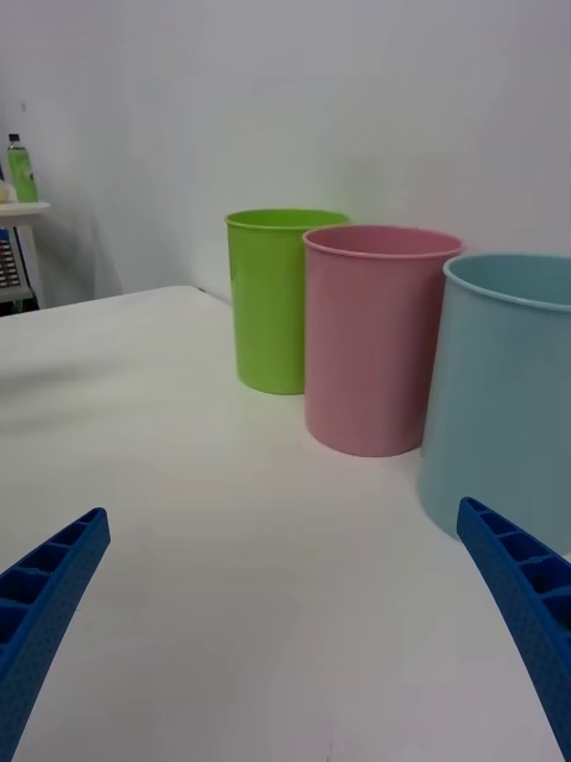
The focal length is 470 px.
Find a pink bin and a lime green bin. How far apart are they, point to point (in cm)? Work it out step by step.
Pink bin: at (371, 313), depth ≈ 43.6 cm
Lime green bin: at (267, 257), depth ≈ 55.3 cm
Gap in the image plane ≈ 13.1 cm
Depth gap = 55.3 − 43.6 = 11.7 cm
Total distance = √(gap in the image plane² + depth gap²) = √(13.1² + 11.7²) = 17.6 cm
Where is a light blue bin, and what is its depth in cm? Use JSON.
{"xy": [500, 403], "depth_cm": 33.8}
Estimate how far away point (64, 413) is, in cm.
59.2
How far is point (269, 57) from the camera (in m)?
0.68
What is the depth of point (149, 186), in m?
1.16
